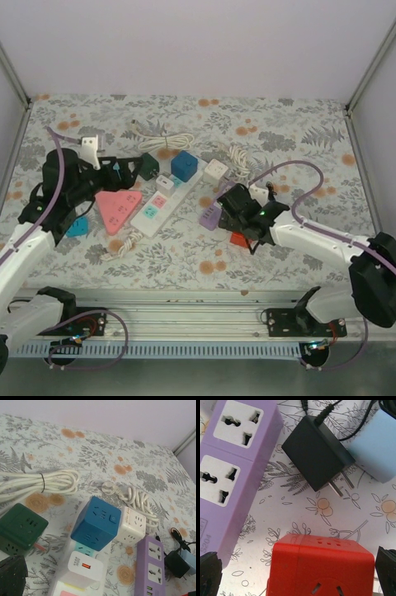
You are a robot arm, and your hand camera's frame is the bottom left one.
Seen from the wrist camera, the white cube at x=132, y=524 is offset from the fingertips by 3.3cm to the right.
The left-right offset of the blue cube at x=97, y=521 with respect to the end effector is 3.0cm to the left.
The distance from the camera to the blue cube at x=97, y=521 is 30.9cm.
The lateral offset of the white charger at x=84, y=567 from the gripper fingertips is 4.2cm to the left.
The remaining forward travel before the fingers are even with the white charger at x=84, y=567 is 12.6cm.
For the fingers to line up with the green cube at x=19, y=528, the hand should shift 13.5cm to the left.
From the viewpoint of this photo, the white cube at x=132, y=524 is 39.4cm away.
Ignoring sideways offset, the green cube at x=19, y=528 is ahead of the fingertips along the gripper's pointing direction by 15.5cm.
